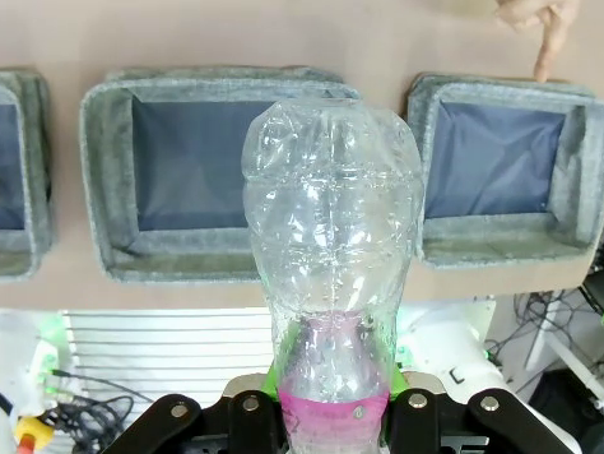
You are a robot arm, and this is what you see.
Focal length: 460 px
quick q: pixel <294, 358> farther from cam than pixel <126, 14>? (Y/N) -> N
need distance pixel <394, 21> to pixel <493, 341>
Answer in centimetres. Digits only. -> 198.6
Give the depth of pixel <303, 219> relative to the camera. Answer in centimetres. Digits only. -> 10.2
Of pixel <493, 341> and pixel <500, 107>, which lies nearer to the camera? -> pixel <500, 107>
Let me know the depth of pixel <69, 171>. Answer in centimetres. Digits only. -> 50.1
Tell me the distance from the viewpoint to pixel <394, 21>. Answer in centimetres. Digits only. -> 49.3
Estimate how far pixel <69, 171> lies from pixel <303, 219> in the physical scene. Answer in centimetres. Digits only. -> 49.0
